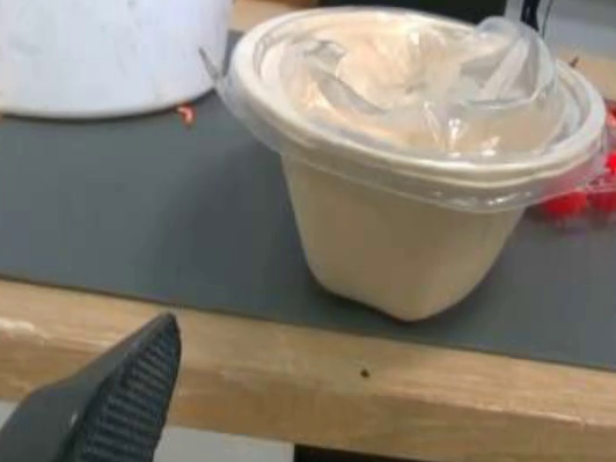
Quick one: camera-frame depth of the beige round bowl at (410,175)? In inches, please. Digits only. 5.7
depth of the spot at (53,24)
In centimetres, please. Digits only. 30.2
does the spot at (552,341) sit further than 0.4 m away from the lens Nope
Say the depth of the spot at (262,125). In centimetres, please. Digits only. 16.4
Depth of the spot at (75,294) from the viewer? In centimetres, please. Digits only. 20.8
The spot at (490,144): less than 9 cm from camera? Nope
